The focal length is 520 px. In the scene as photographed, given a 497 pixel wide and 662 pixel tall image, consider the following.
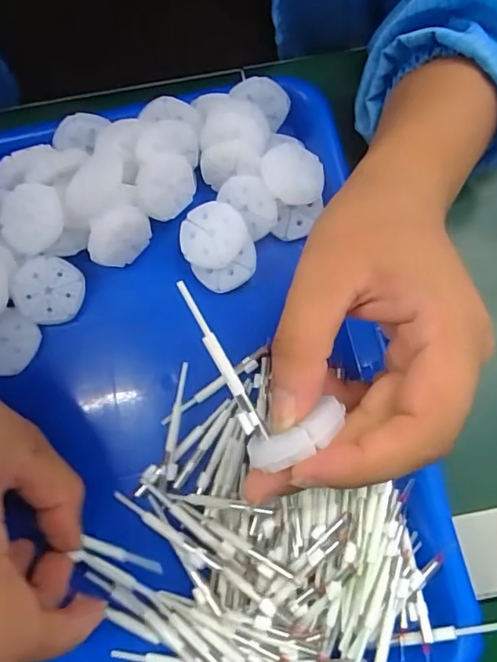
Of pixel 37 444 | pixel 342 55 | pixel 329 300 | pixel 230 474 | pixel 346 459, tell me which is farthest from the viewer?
pixel 342 55

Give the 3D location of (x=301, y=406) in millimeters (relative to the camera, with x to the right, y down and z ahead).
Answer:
(19, 27, 190)

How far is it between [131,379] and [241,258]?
9.4 cm

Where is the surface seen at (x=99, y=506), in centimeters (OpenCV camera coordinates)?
(-7.8, 9.1, 28.6)

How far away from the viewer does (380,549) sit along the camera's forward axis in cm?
25.4

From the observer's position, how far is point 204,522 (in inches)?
10.78

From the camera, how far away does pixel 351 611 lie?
0.251 m

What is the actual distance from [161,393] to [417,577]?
0.525 feet

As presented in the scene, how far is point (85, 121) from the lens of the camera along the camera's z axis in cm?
30.2

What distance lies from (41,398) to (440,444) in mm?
220

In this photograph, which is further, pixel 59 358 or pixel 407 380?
pixel 59 358

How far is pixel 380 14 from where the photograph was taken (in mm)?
317

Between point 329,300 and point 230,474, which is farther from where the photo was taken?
point 230,474

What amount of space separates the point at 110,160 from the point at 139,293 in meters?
0.077

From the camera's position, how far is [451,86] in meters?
0.242

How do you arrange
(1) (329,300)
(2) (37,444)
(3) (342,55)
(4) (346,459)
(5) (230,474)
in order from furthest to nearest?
(3) (342,55) → (5) (230,474) → (2) (37,444) → (1) (329,300) → (4) (346,459)

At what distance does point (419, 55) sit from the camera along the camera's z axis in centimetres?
26.5

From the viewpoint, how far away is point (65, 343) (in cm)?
30.7

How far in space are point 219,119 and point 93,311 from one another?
0.133 meters

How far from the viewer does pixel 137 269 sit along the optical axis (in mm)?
312

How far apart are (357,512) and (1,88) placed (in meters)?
0.341

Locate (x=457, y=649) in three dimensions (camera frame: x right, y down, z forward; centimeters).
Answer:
(9.4, 14.3, 24.3)

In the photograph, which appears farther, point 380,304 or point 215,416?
point 215,416
